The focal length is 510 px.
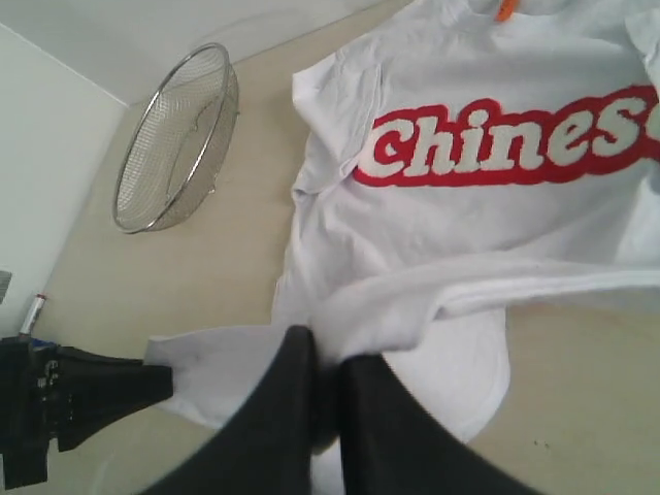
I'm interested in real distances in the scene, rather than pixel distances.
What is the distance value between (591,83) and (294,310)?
309 mm

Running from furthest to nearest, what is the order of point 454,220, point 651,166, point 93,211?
point 93,211, point 454,220, point 651,166

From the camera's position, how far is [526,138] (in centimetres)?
39.5

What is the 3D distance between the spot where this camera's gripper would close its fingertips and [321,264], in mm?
361

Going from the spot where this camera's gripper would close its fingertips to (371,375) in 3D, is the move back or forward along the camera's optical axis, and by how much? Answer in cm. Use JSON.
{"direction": "back", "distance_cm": 2.8}

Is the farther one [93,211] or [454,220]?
[93,211]

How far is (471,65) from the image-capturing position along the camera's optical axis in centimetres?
46.0

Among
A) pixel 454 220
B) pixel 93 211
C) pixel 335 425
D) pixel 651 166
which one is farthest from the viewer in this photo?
pixel 93 211

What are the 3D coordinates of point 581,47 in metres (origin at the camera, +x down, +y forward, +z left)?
(-0.138, 0.395, -0.195)

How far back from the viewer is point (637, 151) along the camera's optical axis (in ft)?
1.07

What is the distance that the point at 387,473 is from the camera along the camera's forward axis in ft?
0.21

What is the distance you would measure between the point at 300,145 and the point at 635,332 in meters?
0.40

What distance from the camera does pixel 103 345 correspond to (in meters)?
0.68

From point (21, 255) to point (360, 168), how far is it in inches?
26.36

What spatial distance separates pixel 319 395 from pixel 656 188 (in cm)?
30.5

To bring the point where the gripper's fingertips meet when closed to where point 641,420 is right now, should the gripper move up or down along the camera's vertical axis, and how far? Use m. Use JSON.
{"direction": "down", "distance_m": 0.073}

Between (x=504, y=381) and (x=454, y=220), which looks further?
(x=454, y=220)

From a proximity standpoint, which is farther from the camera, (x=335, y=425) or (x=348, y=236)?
(x=348, y=236)

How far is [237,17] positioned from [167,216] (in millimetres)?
295

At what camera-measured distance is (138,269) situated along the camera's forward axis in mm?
713

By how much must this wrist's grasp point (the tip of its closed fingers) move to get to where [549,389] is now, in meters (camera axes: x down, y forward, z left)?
(0.068, 0.200, -0.137)

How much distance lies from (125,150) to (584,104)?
0.78 m

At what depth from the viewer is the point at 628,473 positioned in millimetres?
278

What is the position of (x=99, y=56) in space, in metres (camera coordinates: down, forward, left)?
(-0.288, 0.861, 0.384)

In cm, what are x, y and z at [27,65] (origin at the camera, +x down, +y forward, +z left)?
(-26.8, 85.0, 49.8)

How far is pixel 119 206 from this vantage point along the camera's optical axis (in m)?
0.71

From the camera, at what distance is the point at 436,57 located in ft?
1.62
